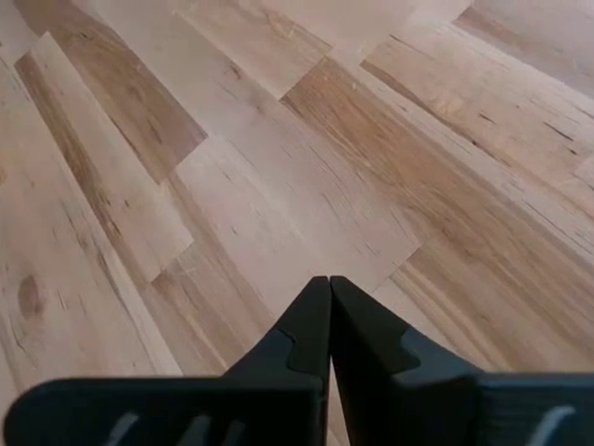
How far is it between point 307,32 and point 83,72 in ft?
0.614

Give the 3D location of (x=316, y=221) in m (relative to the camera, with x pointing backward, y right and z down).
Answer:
(-0.201, 0.009, -0.001)

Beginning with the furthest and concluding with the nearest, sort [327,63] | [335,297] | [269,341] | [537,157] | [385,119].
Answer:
[327,63]
[385,119]
[537,157]
[335,297]
[269,341]

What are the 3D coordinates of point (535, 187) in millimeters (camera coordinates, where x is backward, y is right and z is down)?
(-171, 101, -15)

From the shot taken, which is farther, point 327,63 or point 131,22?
point 131,22

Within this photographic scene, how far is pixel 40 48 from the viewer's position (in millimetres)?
348

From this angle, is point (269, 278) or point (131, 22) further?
point (131, 22)

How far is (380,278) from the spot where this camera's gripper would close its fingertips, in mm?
77

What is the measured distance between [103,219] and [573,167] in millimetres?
254

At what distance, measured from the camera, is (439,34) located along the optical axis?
0.212 meters

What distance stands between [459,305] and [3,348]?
0.265 meters

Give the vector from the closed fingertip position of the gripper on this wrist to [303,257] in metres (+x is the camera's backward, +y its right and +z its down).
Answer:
(-0.088, -0.007, -0.002)

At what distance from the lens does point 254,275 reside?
0.665 feet

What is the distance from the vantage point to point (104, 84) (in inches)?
11.74

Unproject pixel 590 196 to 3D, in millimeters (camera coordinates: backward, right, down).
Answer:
(-162, 119, -11)

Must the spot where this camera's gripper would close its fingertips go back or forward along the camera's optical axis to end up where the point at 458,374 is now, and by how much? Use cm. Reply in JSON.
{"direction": "back", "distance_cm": 5.1}

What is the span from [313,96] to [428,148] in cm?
7.3

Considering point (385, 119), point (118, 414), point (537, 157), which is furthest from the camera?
point (385, 119)

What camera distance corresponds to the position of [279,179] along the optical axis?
0.711 feet

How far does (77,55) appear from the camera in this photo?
324 mm

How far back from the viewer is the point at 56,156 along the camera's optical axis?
29.0 cm

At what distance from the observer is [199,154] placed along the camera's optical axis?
0.796ft

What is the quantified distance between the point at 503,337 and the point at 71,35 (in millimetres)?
386

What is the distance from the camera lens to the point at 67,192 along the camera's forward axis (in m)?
0.273

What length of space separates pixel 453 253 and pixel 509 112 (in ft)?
0.237

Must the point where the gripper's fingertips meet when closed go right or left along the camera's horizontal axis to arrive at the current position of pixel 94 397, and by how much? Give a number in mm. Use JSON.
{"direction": "left", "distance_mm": 28}

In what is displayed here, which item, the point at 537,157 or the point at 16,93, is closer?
the point at 537,157
